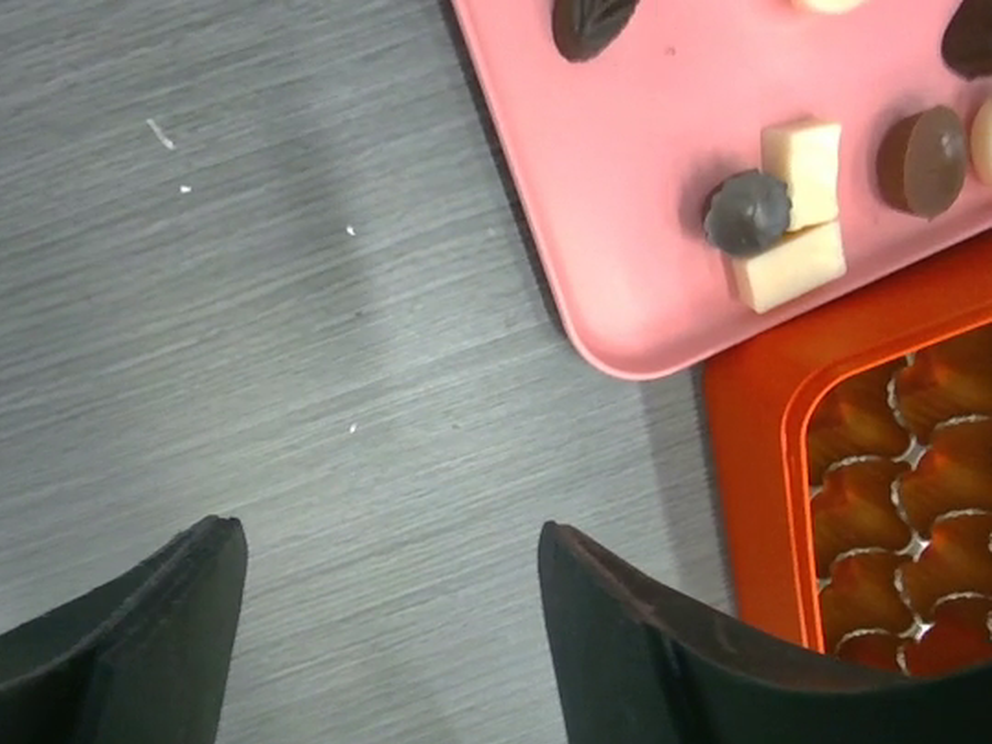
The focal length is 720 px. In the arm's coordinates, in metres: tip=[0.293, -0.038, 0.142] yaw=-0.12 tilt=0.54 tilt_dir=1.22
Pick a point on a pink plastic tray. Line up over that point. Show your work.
Pink plastic tray: at (618, 142)
Going straight down, the gripper lands at: (346, 377)
Gap right in the image ≈ 0.095 m
Gap up in the image ≈ 0.082 m
Image right, in the arm's axes = (cos(yaw), sin(yaw)) = (cos(-0.12), sin(-0.12)) = (0.993, -0.120)
Image up, in the arm's axes = (-sin(yaw), cos(yaw)) = (0.120, 0.993)
Move = gap right × image right + gap up × image up = 0.095 × (0.993, -0.120) + 0.082 × (0.120, 0.993) = (0.104, 0.070) m
New position = tip + move = (0.293, -0.038) + (0.104, 0.070) = (0.397, 0.032) m
Length of the move = √(0.104² + 0.070²) = 0.125 m
Lined up before the move (within 0.02 m)? 0.125 ≥ 0.02, so no
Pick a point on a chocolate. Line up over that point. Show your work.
Chocolate: at (924, 147)
Going straight down, the gripper lands at: (346, 377)
Gap right in the image ≈ 0.202 m
Gap up in the image ≈ 0.081 m
Image right, in the arm's axes = (cos(yaw), sin(yaw)) = (cos(-0.12), sin(-0.12)) = (0.993, -0.120)
Image up, in the arm's axes = (-sin(yaw), cos(yaw)) = (0.120, 0.993)
Move = gap right × image right + gap up × image up = 0.202 × (0.993, -0.120) + 0.081 × (0.120, 0.993) = (0.210, 0.056) m
New position = tip + move = (0.293, -0.038) + (0.210, 0.056) = (0.503, 0.018) m
Length of the move = √(0.210² + 0.056²) = 0.217 m
Lined up before the move (within 0.02 m)? 0.217 ≥ 0.02, so no
